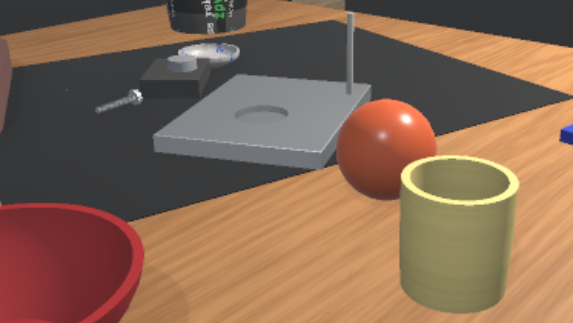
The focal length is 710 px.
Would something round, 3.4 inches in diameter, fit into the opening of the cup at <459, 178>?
no
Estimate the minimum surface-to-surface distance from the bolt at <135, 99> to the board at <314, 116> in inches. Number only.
2.2
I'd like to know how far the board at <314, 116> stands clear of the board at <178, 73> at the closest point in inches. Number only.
0.8
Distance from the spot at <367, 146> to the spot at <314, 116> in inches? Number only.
5.0
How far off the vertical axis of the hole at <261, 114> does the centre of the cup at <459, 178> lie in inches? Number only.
8.6
